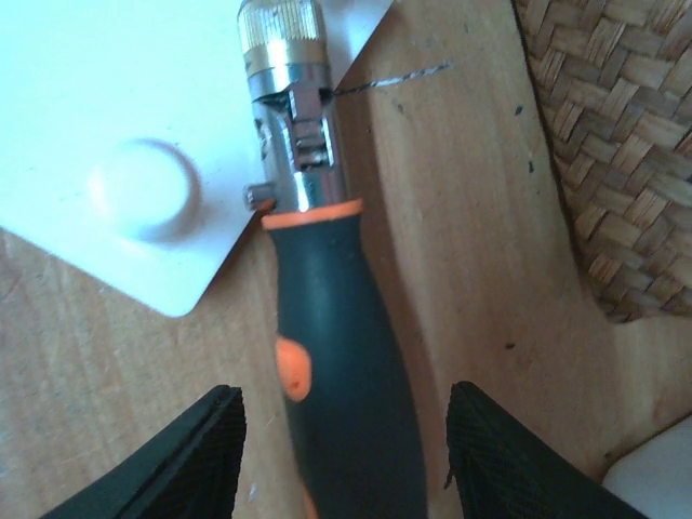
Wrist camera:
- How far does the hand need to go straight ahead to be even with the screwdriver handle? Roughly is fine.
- 1cm.
